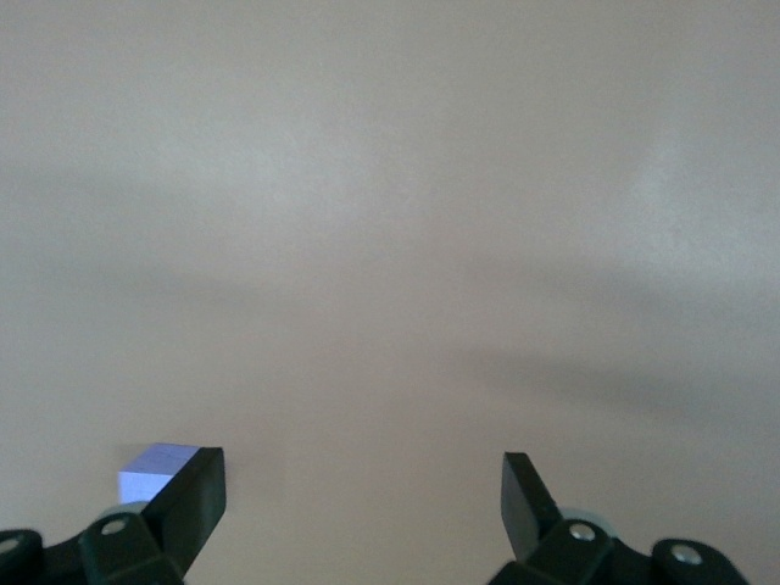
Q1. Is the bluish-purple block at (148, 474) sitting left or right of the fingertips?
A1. left

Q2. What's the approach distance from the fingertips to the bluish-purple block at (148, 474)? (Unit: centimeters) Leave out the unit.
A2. 28.8

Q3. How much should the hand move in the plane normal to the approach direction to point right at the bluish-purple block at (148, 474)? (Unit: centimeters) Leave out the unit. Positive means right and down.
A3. [-23.3, 13.9]

